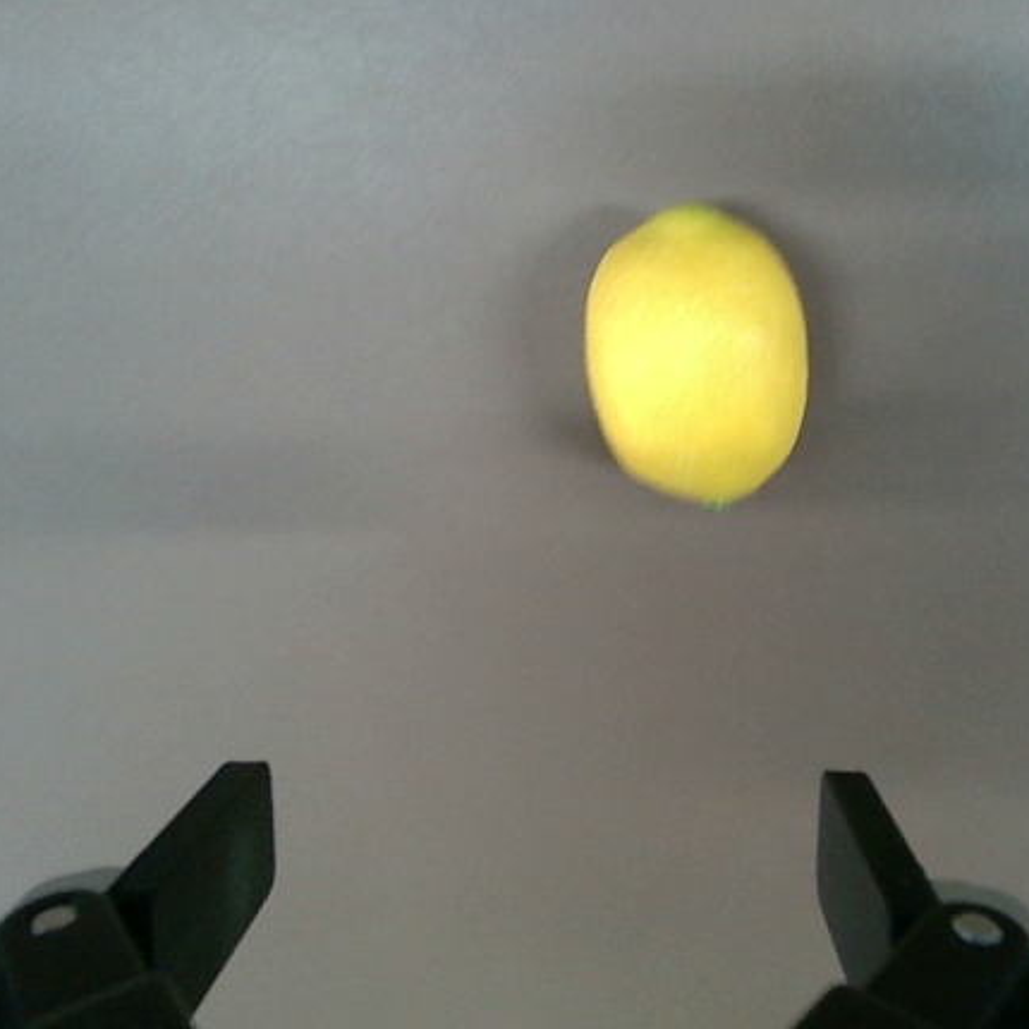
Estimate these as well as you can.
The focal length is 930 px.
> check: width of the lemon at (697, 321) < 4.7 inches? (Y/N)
Y
